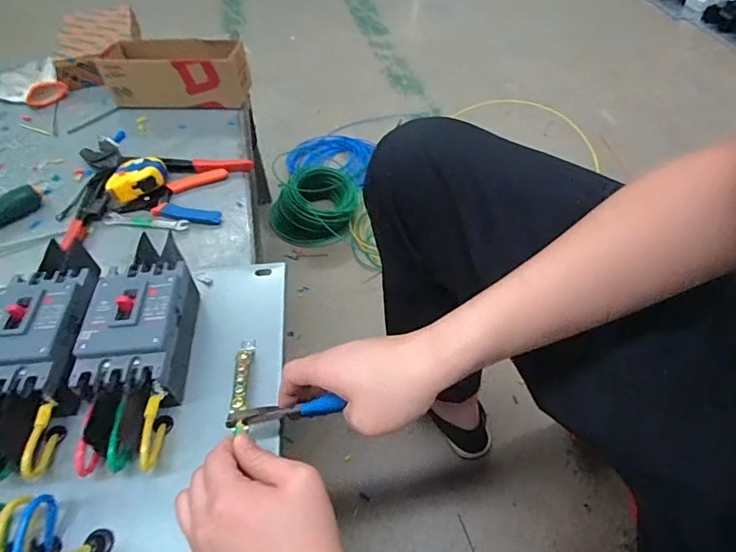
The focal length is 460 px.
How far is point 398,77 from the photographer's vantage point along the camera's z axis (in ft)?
5.725

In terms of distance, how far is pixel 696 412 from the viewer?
398mm

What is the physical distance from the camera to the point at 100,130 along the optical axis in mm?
752

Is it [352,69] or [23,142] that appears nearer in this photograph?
[23,142]

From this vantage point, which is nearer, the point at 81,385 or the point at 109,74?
the point at 81,385

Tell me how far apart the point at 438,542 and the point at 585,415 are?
0.420 meters

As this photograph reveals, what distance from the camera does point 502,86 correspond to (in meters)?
1.736

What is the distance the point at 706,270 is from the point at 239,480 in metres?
0.360

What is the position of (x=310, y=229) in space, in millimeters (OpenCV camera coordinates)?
(-143, -117, 1143)

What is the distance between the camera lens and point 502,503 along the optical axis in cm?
75.5

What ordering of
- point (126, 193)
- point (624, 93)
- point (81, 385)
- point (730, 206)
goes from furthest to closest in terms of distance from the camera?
point (624, 93), point (126, 193), point (81, 385), point (730, 206)

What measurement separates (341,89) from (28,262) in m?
1.344

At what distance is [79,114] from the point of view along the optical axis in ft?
2.607

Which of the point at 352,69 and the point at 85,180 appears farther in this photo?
the point at 352,69

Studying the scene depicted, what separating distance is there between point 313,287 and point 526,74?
1253 millimetres

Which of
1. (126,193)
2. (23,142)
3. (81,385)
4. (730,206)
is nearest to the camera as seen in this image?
(730,206)

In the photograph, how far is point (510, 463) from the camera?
79.2 cm

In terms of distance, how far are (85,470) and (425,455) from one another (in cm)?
56.1

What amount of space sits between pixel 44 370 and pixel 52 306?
61 mm

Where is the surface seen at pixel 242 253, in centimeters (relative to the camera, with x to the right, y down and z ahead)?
(-15.3, -2.8, 55.9)

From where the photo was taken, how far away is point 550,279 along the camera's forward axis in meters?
0.333

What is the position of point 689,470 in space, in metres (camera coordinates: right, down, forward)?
(0.271, 0.163, 0.385)

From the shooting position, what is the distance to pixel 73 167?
0.692m
